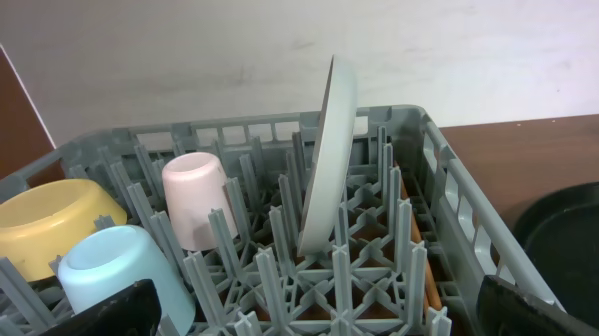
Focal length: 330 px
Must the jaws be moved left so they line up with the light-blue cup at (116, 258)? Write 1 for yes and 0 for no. 1
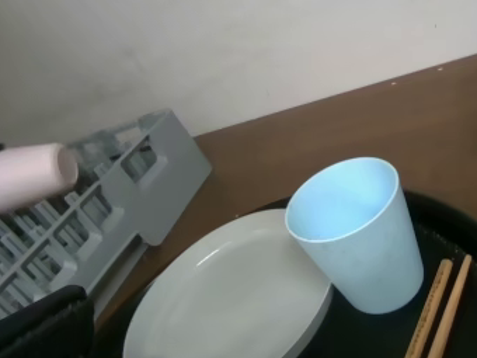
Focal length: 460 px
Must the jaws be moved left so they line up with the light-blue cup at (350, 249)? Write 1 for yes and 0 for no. 0
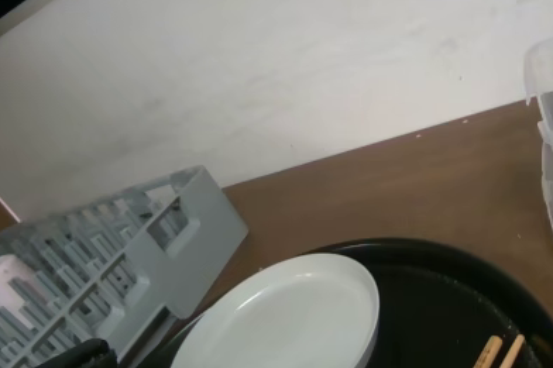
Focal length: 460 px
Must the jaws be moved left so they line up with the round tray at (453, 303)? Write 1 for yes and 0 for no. 0
